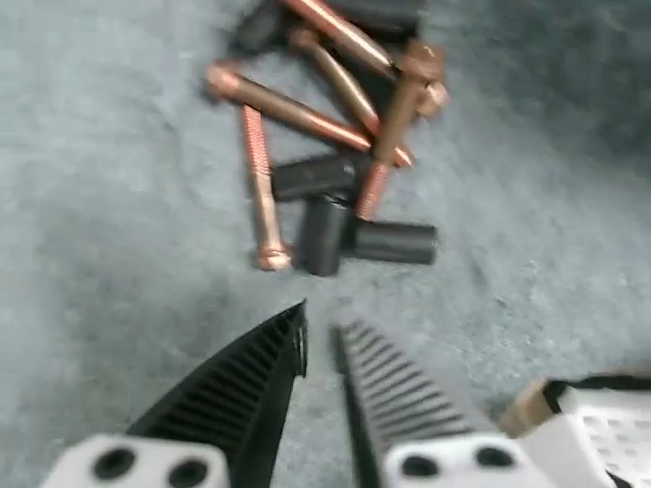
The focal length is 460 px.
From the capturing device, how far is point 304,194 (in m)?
0.204

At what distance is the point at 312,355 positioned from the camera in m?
0.234

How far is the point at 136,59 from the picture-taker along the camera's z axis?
0.205 metres

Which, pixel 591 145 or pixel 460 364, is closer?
pixel 591 145

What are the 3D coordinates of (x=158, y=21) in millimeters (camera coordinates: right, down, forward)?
(-73, -96, 200)

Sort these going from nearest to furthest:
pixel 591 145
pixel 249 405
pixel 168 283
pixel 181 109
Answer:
pixel 249 405
pixel 591 145
pixel 181 109
pixel 168 283

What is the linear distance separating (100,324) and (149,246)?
2.20 inches

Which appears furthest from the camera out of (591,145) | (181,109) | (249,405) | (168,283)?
(168,283)

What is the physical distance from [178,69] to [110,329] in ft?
0.457

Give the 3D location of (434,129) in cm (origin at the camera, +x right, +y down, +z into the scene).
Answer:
(4.6, -4.8, 19.4)

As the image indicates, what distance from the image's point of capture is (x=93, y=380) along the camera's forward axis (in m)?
0.258

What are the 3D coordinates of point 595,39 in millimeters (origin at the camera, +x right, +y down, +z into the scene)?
(104, -78, 176)

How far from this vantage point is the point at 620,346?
0.688 ft

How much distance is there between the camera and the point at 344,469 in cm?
25.2

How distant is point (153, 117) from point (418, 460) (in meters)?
0.190

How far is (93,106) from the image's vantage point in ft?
0.702

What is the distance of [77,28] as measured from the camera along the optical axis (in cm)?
20.6

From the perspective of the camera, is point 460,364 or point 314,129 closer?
point 314,129

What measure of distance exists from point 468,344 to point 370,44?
0.465 ft

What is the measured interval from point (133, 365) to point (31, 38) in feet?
0.553

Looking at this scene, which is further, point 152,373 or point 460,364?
point 152,373

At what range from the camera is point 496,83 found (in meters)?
0.186
